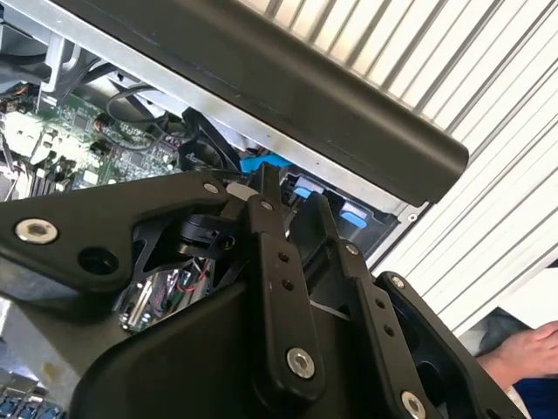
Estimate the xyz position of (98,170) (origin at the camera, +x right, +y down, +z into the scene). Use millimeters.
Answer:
(-183, -38, 350)

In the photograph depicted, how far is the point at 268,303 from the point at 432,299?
0.425m

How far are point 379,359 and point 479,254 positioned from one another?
1.269ft

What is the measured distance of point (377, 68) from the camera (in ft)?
0.989

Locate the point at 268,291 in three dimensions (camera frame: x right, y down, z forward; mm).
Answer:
(-2, 20, 81)

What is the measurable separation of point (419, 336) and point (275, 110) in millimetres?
112

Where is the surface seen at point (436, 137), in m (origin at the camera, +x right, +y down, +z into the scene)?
(0.080, -0.035, 0.173)

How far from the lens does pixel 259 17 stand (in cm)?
15.3

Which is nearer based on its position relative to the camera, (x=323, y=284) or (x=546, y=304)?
(x=323, y=284)

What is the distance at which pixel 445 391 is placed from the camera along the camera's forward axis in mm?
91

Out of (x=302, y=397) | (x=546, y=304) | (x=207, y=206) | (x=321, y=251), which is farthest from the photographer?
(x=546, y=304)

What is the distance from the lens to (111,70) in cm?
21.0

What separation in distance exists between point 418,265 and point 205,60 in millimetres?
354

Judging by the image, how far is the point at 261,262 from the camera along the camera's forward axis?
0.089m

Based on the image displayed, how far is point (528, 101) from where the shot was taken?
0.310 m

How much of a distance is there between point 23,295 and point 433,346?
102 millimetres

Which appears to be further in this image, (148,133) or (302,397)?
(148,133)

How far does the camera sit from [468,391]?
0.276 feet

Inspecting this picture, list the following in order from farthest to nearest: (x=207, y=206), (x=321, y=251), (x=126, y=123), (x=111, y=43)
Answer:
(x=126, y=123) → (x=111, y=43) → (x=321, y=251) → (x=207, y=206)

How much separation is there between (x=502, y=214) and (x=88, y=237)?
1.350 feet

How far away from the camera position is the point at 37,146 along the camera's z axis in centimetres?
34.0

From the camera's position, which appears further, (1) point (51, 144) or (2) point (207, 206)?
(1) point (51, 144)

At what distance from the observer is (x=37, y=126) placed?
1.083ft
